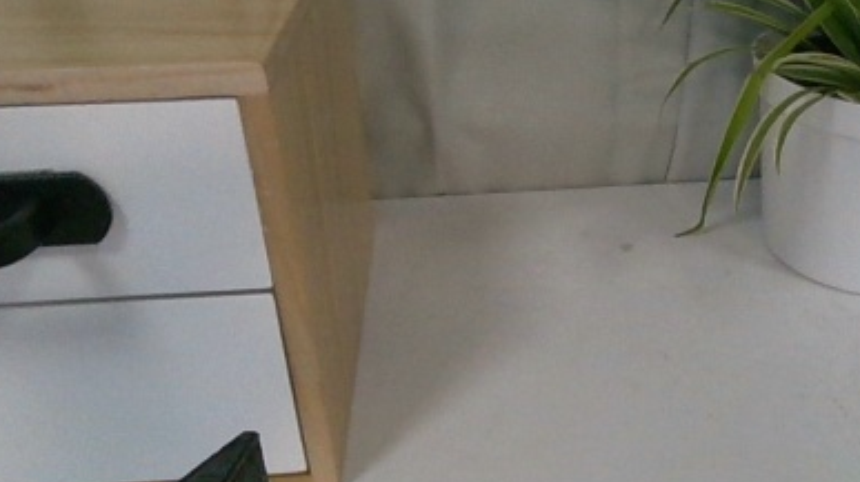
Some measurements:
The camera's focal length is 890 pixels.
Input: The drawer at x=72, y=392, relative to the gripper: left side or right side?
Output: For the drawer at x=72, y=392, it's left.
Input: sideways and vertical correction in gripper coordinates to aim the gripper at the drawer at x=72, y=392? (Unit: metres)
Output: The gripper should go 0.20 metres to the left and 0.16 metres down.
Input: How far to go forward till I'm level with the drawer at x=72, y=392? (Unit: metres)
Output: Something like 0.21 metres.
